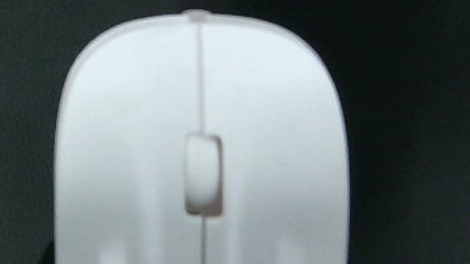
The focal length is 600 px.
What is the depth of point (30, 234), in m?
0.203
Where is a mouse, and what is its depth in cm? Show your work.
Position in the image: (201, 167)
Endpoints: (55, 185), (347, 185)
Size in pixels = 347 - 55 = 292 px
True size ~ 5.5 cm
Depth = focal length * true size / size in pixels = 600 * 5.5 / 292 = 11.3 cm
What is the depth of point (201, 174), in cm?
11.2
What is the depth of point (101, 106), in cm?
11.2
